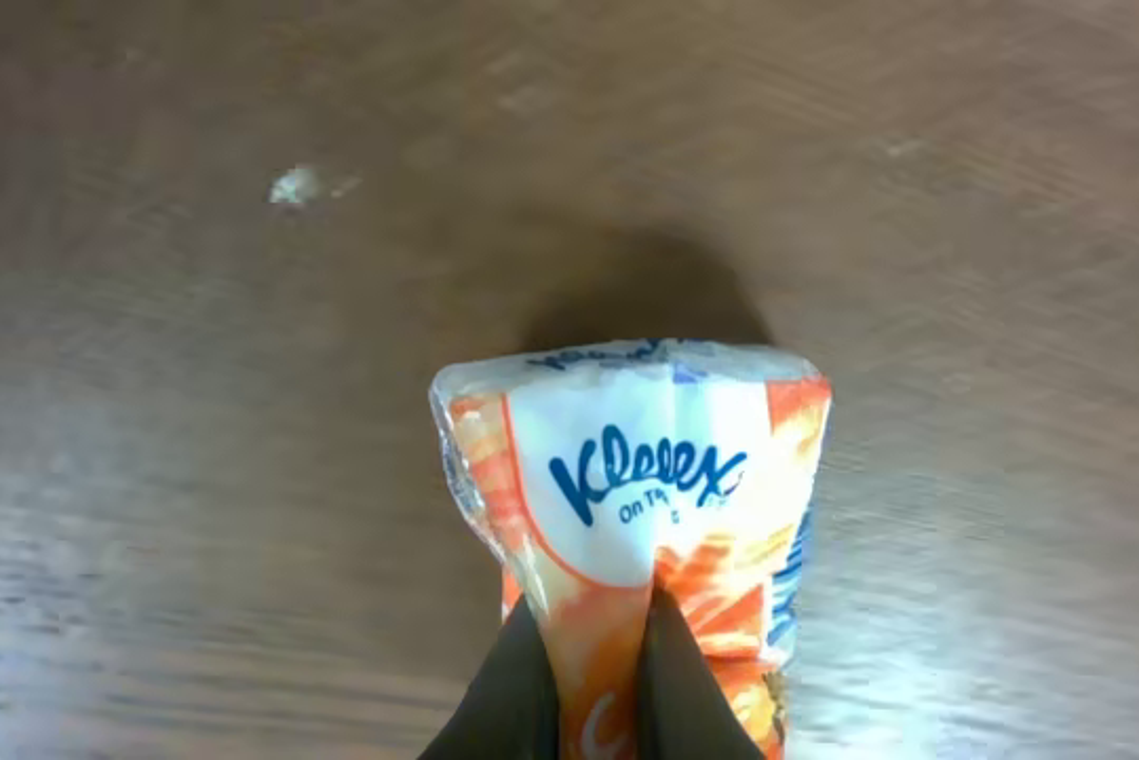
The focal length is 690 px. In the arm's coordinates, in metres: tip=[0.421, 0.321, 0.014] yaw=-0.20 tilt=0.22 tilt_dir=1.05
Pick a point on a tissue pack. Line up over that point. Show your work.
Tissue pack: at (631, 476)
Spot straight below the gripper: (591, 628)
Error right in the image ≈ 0.002 m
Error up in the image ≈ 0.028 m
Image right, in the arm's axes = (cos(yaw), sin(yaw)) = (cos(-0.20), sin(-0.20)) = (0.980, -0.199)
Image up, in the arm's axes = (-sin(yaw), cos(yaw)) = (0.199, 0.980)
Move = error right · image right + error up · image up = 0.002 · (0.980, -0.199) + 0.028 · (0.199, 0.980) = (0.008, 0.027) m
New position = tip + move = (0.421, 0.321) + (0.008, 0.027) = (0.429, 0.348) m
Distance to move = √(0.008² + 0.027²) = 0.028 m
Lined up already (within 0.02 m)? 0.028 ≥ 0.02, so no
